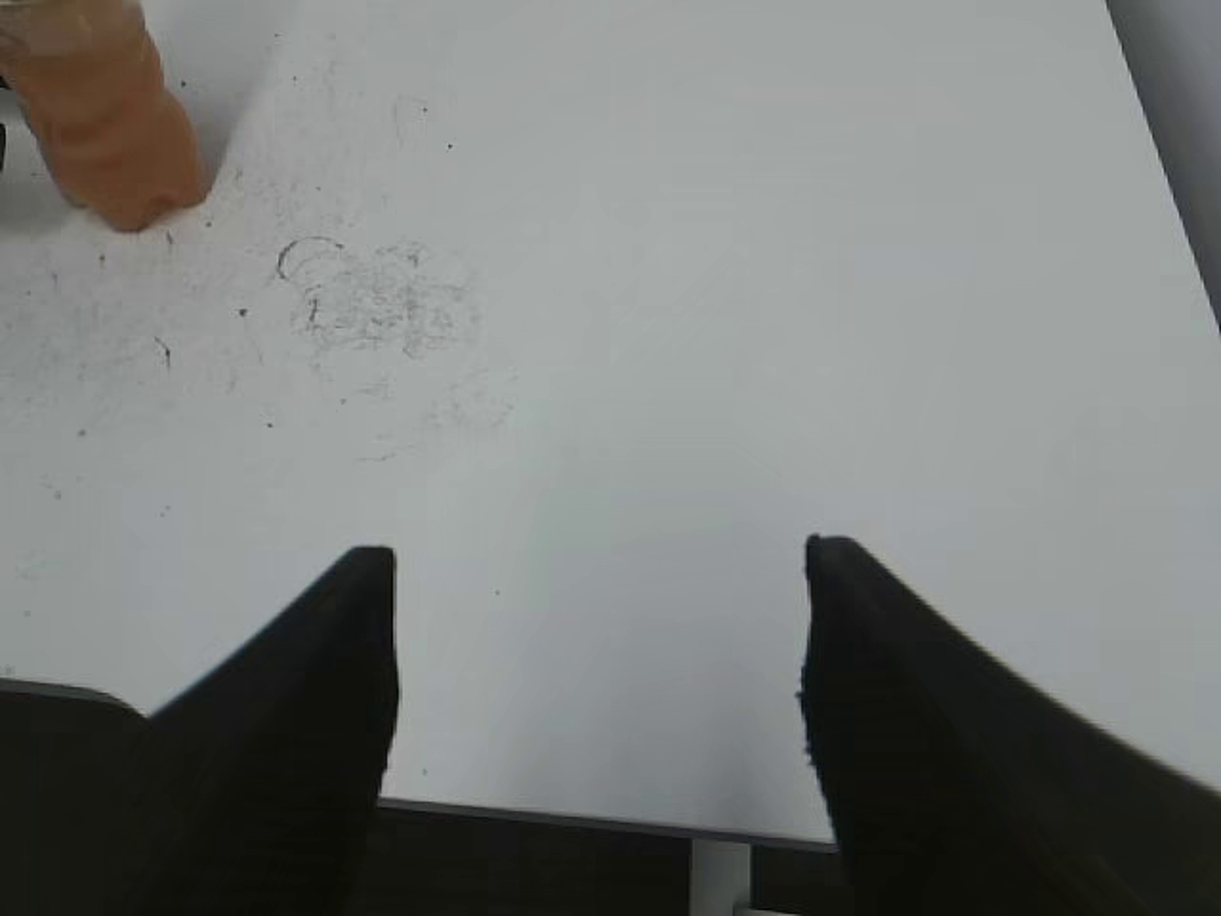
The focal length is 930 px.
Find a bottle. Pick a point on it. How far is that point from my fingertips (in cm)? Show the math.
Where the fingertips would meet: pixel (605, 618), depth ≈ 12.1 cm
Bottle: pixel (79, 58), depth ≈ 33.2 cm
Forward = object depth − fingertip depth = 33.2 − 12.1 = 21.1 cm
Right of the fingertips ≈ -18.7 cm
Down from the fingertips ≈ -15.3 cm
Straight-line distance = √(forward² + right² + down²) = √(21.1² + (-18.7)² + (-15.3)²) = 32.1 cm
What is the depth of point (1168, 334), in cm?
42.2
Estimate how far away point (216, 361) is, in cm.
38.0
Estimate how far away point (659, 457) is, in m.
0.371
